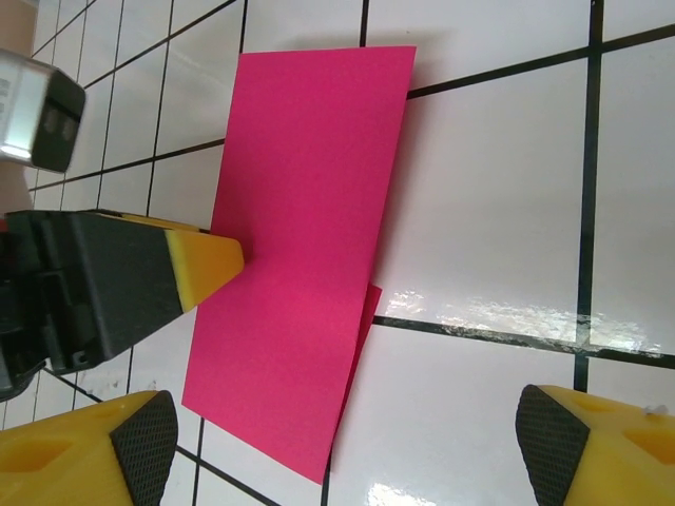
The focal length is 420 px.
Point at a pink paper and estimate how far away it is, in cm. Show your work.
Location: (317, 115)
Edges: (249, 444), (328, 51)
Size in the image = √((328 - 249)² + (444 - 51)²) = 401 px
Actual size ≈ 19.6 cm
Distance from the camera = focal length · actual size / size in the image = 420 · 19.6 / 401 = 20.5 cm
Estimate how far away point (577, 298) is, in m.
0.135
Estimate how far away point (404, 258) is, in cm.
17.7
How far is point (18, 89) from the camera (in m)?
0.164
